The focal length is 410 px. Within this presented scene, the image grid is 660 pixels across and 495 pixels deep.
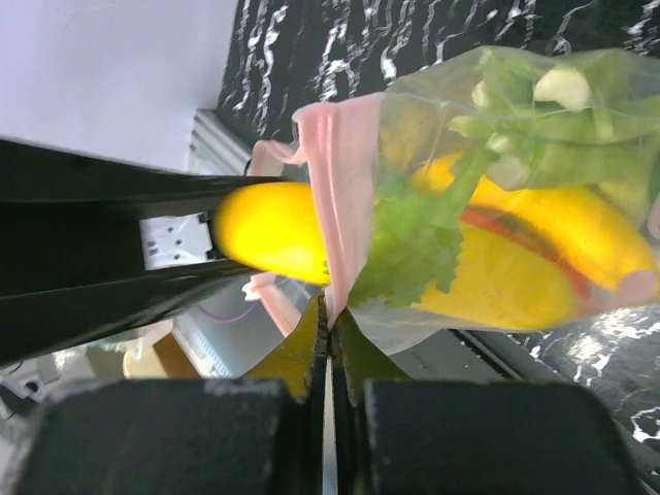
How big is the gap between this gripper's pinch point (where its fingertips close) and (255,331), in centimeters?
65.4

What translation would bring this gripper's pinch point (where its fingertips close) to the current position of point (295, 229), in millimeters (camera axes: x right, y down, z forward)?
(-13, -28, 2)

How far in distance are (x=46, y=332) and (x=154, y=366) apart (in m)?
1.545

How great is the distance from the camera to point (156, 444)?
1.22 inches

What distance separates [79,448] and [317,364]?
59 millimetres

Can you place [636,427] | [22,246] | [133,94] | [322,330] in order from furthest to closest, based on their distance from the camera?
[133,94] → [636,427] → [22,246] → [322,330]

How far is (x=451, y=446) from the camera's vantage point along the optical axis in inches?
1.21

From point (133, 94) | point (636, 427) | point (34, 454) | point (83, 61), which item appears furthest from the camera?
point (133, 94)

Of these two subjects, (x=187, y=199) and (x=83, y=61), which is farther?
(x=83, y=61)

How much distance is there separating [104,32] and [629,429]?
2.657 ft

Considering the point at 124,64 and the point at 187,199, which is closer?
the point at 187,199

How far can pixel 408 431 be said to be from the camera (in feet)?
0.103

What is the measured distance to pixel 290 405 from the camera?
0.042 meters

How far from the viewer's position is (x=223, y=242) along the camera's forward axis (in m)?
0.165

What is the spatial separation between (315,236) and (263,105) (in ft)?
1.757

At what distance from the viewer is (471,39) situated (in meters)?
0.389

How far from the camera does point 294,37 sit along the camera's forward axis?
55.2 cm

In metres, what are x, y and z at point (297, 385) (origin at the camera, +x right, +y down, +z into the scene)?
(-0.007, 0.024, 0.073)

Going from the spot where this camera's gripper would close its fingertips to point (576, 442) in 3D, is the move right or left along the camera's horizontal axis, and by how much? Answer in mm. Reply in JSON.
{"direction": "right", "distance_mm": 21}

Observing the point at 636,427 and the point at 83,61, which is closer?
the point at 636,427

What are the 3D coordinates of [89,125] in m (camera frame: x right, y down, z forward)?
(-0.401, -0.207, 0.654)

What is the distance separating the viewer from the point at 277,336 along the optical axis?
28.42 inches

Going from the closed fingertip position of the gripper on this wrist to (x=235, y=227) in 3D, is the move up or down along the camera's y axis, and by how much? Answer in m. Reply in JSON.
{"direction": "up", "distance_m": 0.029}

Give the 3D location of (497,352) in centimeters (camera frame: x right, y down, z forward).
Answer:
(17.9, 11.0, 44.0)

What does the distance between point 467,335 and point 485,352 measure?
26 mm

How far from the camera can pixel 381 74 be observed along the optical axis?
18.41 inches

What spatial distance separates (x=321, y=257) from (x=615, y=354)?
1.125 ft
